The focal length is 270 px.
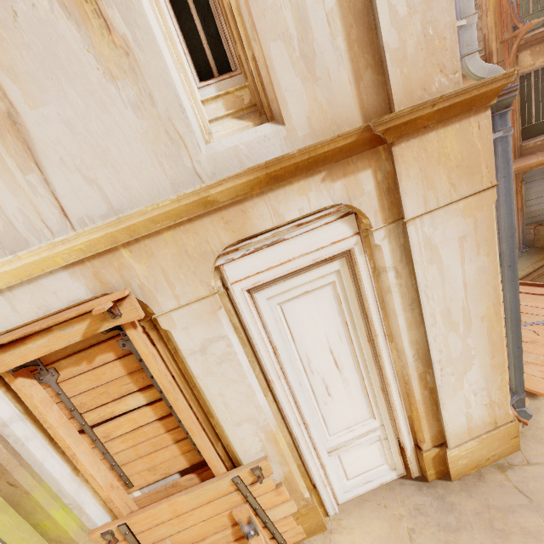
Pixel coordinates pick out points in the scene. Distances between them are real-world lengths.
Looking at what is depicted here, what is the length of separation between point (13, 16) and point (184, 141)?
137cm

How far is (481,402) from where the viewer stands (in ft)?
11.5

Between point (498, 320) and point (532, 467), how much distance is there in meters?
2.24

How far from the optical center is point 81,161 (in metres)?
2.28

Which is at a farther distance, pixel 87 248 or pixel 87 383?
pixel 87 383

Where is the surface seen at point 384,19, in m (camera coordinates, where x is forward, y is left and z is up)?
(2.24, -0.93, 2.07)

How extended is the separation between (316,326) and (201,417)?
1689 millimetres

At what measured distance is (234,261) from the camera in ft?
8.66

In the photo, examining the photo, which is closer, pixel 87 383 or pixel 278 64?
pixel 278 64

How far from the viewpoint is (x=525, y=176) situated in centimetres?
1183

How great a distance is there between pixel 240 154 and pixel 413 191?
1.64m

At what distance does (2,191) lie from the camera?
2242mm

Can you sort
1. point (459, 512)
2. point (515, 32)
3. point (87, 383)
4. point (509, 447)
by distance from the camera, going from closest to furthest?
point (87, 383)
point (459, 512)
point (509, 447)
point (515, 32)

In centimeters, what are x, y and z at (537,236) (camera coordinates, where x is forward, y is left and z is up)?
(1232, -1203, 160)

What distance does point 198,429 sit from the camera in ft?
10.2

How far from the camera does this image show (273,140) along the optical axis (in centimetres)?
248

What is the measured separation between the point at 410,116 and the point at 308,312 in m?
2.06

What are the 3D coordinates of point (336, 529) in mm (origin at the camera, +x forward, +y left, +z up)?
(3729, -880, -3536)

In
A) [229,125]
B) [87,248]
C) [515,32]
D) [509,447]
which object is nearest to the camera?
[87,248]

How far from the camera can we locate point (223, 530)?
341 cm

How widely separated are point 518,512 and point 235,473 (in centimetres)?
345

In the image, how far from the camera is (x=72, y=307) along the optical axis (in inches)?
97.7
